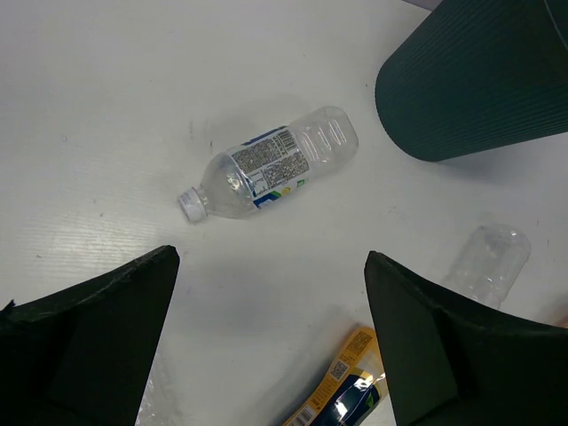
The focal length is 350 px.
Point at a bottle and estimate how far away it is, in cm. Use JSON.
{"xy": [251, 175], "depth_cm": 32.6}
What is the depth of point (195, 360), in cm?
35.4
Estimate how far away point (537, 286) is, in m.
0.523
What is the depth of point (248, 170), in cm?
32.5
